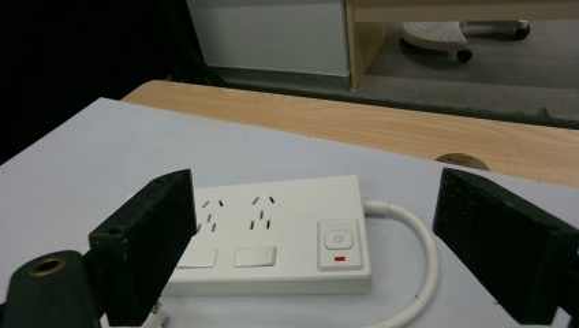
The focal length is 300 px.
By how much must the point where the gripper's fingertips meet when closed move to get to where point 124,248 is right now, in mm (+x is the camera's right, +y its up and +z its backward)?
(-43, -11, 51)

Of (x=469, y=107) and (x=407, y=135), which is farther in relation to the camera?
(x=469, y=107)

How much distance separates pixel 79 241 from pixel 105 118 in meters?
0.239

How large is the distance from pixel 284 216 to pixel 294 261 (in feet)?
0.126

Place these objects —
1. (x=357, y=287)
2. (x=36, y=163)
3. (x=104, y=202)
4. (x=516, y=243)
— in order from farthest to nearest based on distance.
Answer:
1. (x=36, y=163)
2. (x=104, y=202)
3. (x=357, y=287)
4. (x=516, y=243)

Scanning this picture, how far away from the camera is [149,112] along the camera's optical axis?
439mm

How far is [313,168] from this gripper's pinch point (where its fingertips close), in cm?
17.7

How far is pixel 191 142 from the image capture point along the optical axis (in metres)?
0.362

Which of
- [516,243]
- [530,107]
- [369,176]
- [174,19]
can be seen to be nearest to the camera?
[516,243]

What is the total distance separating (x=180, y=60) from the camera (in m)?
1.371

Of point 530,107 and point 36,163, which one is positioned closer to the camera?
point 36,163

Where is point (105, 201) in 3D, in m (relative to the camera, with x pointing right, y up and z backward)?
(-0.197, -0.041, -0.318)

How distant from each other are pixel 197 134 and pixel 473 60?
1534mm

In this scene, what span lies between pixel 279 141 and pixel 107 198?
0.197m

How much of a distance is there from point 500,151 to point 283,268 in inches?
9.46

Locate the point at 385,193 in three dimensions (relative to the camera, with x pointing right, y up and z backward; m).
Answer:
(0.082, -0.025, -0.251)

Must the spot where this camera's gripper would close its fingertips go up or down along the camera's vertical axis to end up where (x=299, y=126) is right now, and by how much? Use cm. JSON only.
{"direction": "up", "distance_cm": 5.4}

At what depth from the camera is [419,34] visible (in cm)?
153.8

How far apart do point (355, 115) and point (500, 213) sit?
1.008ft

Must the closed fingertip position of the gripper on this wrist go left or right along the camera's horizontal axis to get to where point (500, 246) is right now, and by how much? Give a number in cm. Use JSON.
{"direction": "right", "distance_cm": 4.4}

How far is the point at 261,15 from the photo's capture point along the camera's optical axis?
1389 mm

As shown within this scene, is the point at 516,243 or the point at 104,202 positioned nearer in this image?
the point at 516,243

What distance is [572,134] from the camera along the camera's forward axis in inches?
11.03

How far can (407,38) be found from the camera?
5.234ft

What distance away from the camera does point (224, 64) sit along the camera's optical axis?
1.675 m

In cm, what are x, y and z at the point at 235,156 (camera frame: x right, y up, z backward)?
(-5.8, 0.8, -32.6)

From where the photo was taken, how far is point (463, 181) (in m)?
0.086
